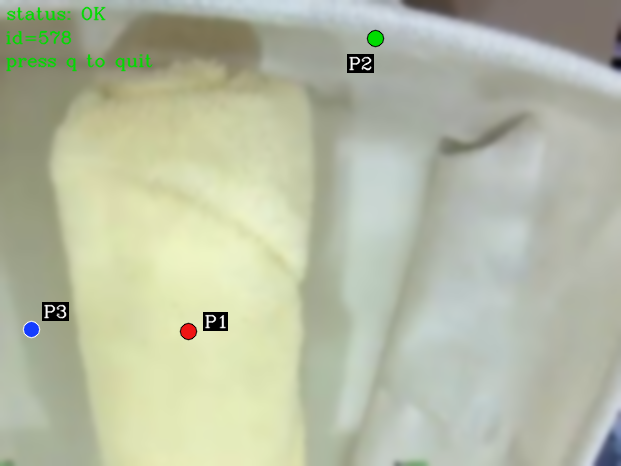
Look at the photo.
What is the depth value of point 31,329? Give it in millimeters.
242 millimeters.
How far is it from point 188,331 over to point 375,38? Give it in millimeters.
98 millimeters.
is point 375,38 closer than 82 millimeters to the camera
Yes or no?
No.
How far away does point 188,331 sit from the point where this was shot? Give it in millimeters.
178 millimeters.
